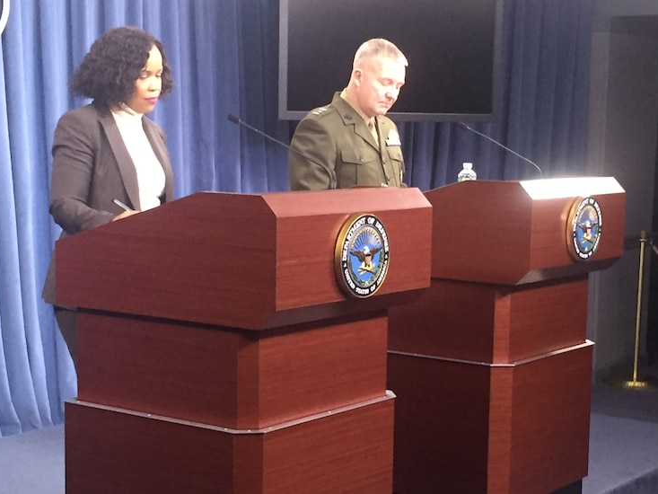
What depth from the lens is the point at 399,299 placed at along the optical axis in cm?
227

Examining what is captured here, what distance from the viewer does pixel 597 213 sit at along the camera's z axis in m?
3.00

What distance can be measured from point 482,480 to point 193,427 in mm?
1005

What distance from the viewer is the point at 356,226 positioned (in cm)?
209

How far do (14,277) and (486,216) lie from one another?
184cm

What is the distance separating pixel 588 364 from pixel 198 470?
1.45 meters

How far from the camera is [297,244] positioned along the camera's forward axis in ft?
6.43

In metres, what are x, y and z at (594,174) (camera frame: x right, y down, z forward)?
(1.42, -0.39, 5.89)

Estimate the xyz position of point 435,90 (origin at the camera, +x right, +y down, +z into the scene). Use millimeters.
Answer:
(481, -705, 4945)

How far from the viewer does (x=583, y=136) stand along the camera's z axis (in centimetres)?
596

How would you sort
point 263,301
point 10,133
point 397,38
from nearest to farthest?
1. point 263,301
2. point 10,133
3. point 397,38

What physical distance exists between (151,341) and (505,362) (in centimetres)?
106

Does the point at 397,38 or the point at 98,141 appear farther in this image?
the point at 397,38

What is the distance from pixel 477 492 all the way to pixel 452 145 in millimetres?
3063

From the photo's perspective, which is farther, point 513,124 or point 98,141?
point 513,124

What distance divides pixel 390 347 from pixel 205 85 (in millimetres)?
1819

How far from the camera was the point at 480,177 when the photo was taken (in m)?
5.78

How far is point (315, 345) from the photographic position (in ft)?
6.93

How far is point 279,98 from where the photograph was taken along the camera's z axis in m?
4.50

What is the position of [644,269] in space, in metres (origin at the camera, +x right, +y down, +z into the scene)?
(1.80, 0.13, 6.30)

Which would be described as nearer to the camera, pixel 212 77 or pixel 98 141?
pixel 98 141

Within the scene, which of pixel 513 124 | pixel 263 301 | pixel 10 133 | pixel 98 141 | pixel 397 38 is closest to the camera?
pixel 263 301

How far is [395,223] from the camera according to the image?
2.20 m
